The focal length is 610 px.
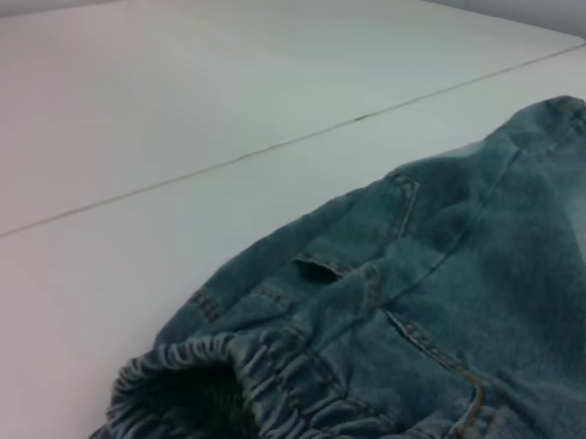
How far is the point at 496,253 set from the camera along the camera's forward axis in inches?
13.71

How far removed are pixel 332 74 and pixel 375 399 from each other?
1.655 ft

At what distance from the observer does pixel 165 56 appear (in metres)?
0.743

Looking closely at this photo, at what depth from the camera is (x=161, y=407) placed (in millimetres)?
258

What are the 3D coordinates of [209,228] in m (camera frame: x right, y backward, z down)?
(-0.056, -0.409, 0.006)

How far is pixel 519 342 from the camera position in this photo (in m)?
0.292

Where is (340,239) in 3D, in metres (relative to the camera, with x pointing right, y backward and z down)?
(0.029, -0.364, 0.012)

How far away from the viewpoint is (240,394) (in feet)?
0.857

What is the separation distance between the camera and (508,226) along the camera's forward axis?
364 mm

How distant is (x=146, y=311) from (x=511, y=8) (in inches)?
34.32

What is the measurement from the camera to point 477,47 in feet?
2.668

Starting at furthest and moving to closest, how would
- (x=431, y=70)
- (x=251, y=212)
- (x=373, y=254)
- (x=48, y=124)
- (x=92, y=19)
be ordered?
(x=92, y=19) → (x=431, y=70) → (x=48, y=124) → (x=251, y=212) → (x=373, y=254)

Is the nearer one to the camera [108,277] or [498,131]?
[108,277]

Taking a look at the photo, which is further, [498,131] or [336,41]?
[336,41]

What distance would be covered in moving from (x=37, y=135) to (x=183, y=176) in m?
0.154

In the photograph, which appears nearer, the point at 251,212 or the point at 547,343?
the point at 547,343

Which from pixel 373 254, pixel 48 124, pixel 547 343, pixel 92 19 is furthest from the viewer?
pixel 92 19

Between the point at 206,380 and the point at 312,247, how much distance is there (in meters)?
0.114

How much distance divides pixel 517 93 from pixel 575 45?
9.69 inches

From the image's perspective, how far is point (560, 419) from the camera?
0.817 ft

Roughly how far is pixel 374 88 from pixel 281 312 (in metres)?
0.417

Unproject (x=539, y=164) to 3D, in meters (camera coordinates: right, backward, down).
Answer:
(0.188, -0.467, -0.042)

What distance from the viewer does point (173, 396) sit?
0.862ft
